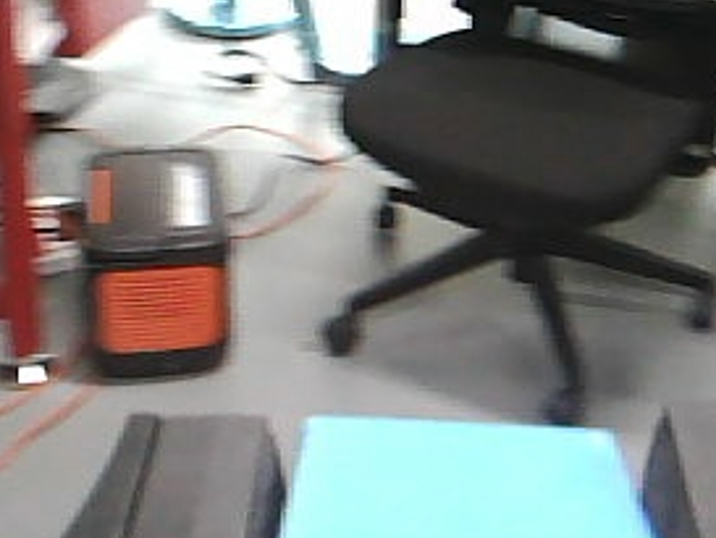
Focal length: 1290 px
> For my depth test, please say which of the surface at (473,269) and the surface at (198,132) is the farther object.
surface at (198,132)
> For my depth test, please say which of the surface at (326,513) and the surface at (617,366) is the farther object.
surface at (617,366)
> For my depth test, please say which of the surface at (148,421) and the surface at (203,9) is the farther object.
surface at (203,9)
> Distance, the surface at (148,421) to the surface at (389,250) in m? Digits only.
2.21
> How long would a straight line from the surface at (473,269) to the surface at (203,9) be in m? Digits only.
1.34
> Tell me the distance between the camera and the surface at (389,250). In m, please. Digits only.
2.32
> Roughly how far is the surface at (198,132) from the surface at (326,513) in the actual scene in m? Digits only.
2.61
